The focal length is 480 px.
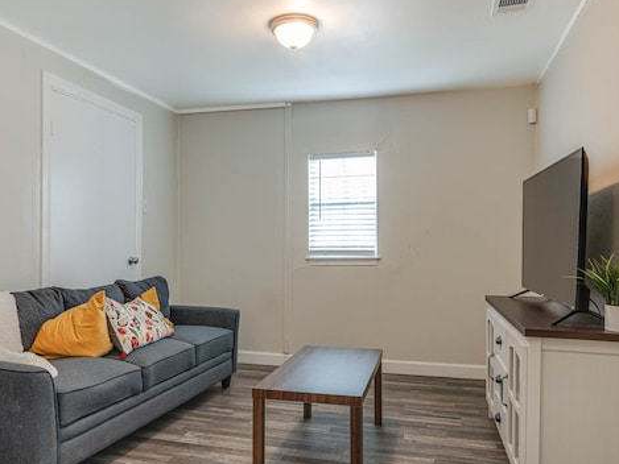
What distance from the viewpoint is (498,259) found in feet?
13.9

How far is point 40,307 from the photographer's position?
2.86m

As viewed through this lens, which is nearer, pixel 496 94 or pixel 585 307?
pixel 585 307

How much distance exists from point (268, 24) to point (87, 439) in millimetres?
2548

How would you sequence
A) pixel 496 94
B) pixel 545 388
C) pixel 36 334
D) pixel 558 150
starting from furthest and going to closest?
pixel 496 94
pixel 558 150
pixel 36 334
pixel 545 388

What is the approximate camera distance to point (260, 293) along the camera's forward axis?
15.5ft

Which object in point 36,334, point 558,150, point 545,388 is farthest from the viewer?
point 558,150

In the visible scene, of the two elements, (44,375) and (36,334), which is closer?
(44,375)

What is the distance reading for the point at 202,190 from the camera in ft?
16.1

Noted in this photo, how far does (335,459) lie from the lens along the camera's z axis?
264 cm

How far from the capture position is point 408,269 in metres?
4.40

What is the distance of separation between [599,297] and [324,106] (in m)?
2.96

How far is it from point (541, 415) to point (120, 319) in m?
2.42

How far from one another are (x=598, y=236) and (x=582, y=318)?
0.50 metres

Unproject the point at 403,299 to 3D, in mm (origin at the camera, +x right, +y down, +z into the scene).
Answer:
(844, 617, 4398)

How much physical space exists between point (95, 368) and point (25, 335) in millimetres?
493

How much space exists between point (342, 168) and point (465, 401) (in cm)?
227

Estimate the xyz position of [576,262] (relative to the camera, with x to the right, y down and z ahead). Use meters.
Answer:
(1.18, 0.14, 2.19)

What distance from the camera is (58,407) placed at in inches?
86.3

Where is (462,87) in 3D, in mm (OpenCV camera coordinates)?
(1307, -1237, 4231)

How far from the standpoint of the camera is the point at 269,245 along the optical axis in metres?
4.73

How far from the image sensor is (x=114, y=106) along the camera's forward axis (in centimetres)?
398
